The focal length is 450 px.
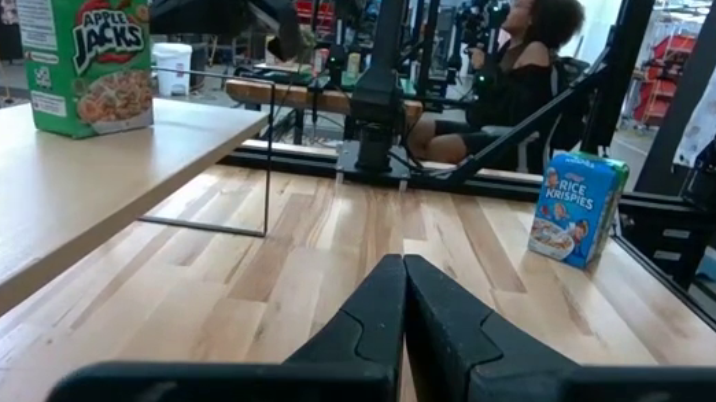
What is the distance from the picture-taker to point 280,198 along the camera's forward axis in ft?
2.143

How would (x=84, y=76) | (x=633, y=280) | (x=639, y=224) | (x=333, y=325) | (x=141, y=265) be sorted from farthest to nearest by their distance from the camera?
(x=639, y=224) > (x=633, y=280) > (x=141, y=265) > (x=84, y=76) > (x=333, y=325)

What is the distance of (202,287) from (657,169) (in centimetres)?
384.0

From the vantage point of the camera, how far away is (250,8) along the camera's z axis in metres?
0.387

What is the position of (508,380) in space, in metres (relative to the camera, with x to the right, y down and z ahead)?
(0.017, 0.020, 0.049)

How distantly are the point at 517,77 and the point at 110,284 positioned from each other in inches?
62.97

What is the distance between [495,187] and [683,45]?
420.3 centimetres

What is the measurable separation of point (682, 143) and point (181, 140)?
3849 mm

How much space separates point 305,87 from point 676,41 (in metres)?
3.794

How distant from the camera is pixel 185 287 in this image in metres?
0.418

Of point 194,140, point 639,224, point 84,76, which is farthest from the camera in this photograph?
point 639,224

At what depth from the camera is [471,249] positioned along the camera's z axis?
1.860 ft

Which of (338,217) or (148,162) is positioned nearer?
(148,162)

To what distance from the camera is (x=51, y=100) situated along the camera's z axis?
306 mm

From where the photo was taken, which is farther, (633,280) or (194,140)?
(633,280)

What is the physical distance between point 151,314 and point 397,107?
483 mm

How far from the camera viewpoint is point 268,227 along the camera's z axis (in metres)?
0.559

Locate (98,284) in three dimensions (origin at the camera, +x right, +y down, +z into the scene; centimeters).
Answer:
(-23.7, 7.7, 40.7)

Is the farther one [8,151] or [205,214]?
[205,214]

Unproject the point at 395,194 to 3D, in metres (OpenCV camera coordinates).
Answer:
(0.062, -0.011, 0.729)

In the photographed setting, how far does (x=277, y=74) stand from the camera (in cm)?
186.5

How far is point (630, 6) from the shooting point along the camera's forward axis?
0.655 metres

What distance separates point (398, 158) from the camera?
0.789m
